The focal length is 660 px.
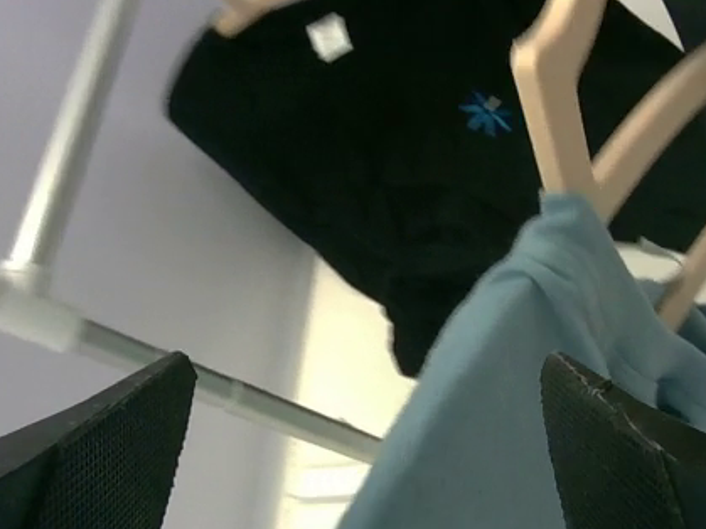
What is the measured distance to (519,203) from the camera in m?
0.60

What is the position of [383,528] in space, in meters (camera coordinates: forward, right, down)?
(0.159, 0.007, 0.065)

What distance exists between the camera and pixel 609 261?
0.616 ft

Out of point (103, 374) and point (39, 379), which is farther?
point (103, 374)

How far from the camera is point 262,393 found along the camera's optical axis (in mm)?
452

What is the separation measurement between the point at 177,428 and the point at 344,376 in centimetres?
60.3

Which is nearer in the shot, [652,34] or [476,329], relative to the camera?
[476,329]

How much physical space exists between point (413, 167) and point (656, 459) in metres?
0.62

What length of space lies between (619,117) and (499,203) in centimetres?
13.1

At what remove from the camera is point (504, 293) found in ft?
0.57

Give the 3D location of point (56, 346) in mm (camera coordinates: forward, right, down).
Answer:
(365, -161, 45)

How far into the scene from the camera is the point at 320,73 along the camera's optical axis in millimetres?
612

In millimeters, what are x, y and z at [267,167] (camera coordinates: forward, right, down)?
(736, -94, -106)

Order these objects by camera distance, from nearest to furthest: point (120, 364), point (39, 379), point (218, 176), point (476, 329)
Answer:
point (476, 329)
point (120, 364)
point (39, 379)
point (218, 176)

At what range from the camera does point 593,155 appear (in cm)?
55.9

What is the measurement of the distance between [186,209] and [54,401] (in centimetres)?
25.6

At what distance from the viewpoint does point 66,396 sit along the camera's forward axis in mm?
623

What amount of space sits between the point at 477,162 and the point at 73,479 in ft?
1.85

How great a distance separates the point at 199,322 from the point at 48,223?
373 mm

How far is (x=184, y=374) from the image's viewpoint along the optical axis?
154 mm

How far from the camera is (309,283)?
84.8 centimetres

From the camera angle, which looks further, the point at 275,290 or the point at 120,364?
the point at 275,290

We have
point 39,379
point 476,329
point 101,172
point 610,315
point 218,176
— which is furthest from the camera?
point 218,176
